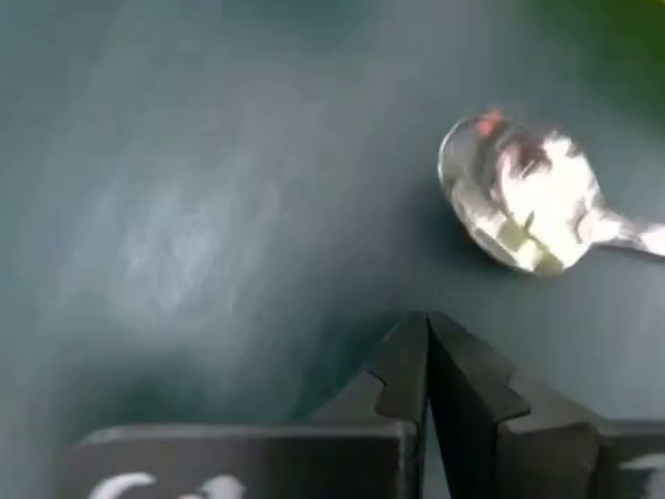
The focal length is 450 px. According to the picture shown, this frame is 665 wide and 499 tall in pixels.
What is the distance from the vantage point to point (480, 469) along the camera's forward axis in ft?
0.206

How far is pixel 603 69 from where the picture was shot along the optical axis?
0.117 metres

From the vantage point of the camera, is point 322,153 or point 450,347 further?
point 322,153

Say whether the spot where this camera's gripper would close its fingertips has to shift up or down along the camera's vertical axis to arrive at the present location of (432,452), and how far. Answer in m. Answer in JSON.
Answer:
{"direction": "down", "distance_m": 0.027}

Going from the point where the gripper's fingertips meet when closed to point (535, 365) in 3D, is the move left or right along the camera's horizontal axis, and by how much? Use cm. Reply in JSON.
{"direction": "right", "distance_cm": 2.9}

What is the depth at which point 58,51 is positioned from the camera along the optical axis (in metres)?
0.109

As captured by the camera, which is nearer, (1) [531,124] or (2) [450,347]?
(2) [450,347]

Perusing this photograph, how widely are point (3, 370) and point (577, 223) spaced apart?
0.428 ft

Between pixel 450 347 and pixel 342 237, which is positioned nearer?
pixel 450 347

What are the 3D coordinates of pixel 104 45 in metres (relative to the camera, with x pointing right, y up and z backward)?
(-0.052, 0.047, -0.110)

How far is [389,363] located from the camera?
0.248 ft

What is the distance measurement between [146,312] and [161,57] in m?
0.059

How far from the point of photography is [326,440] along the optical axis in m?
0.035

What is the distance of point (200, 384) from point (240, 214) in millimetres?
39

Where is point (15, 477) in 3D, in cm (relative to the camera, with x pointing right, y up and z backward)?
(-6.4, -4.6, -9.7)

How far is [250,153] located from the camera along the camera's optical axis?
4.30 inches

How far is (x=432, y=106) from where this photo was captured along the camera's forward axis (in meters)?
0.114

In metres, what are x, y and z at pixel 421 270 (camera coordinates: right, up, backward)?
(0.022, -0.005, -0.109)

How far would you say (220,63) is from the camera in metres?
0.111

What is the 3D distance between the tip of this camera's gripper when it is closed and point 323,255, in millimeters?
30

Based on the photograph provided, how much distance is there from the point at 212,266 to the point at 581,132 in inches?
3.99

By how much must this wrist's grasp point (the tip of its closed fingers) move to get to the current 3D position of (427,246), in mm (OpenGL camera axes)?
(2, 21, -2)

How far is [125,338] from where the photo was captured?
10.2cm
